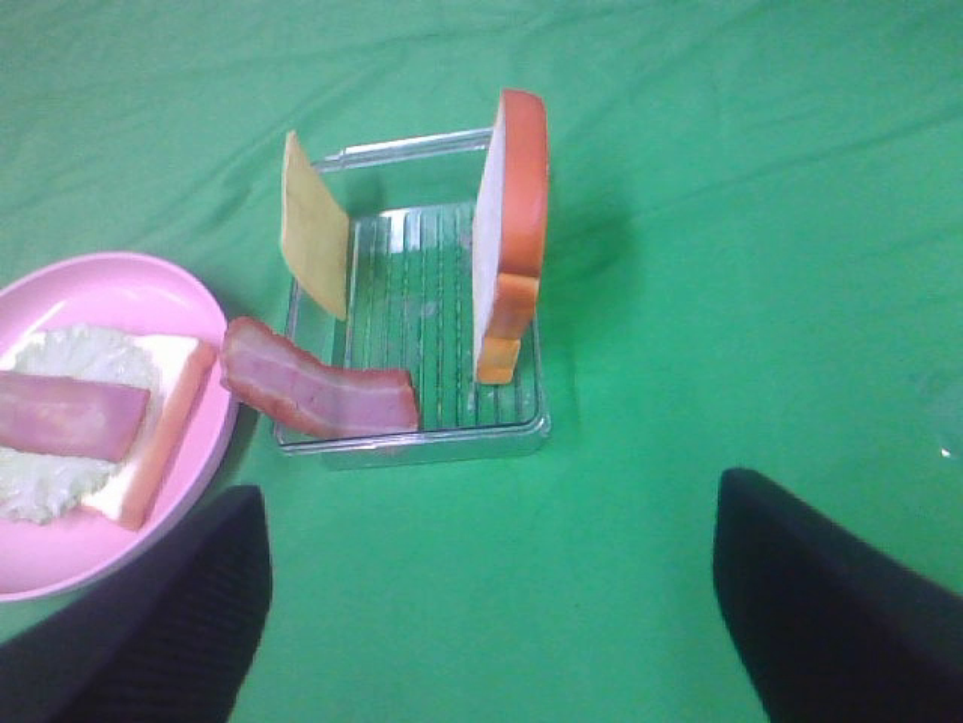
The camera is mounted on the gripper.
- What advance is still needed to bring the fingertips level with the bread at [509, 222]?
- Looks like 20.8 cm.
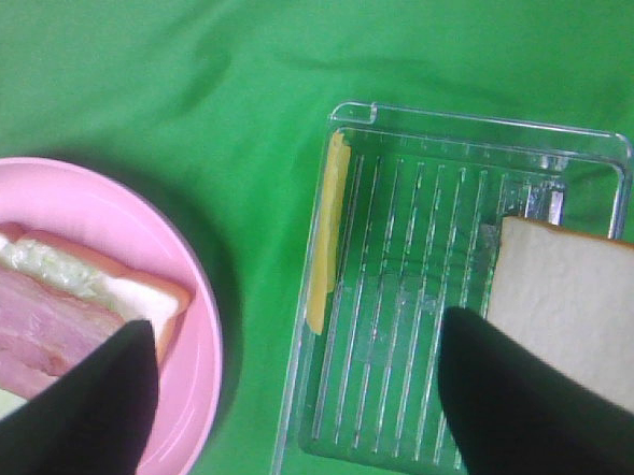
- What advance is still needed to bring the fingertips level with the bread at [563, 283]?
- Looks like 9.8 cm.
